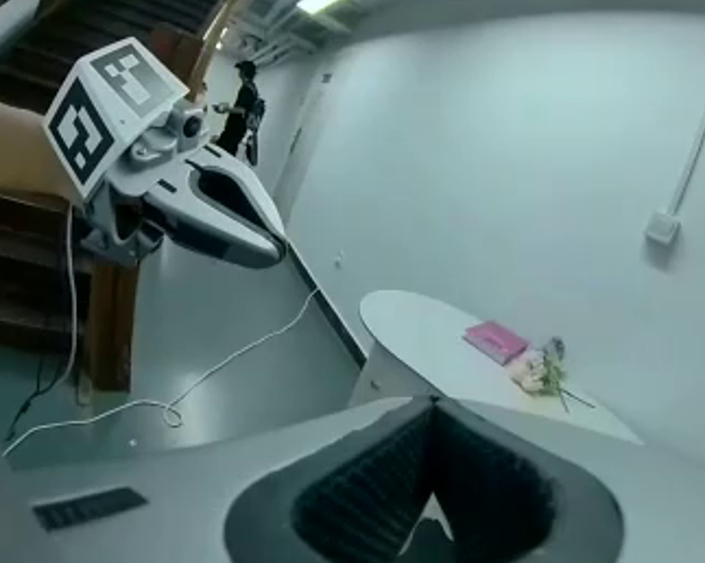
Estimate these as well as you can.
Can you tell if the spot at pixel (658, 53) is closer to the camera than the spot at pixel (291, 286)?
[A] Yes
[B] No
A
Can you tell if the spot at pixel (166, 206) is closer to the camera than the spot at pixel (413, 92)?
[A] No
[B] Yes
B
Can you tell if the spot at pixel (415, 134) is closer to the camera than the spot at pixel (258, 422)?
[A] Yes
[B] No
B
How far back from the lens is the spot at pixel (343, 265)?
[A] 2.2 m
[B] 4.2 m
A
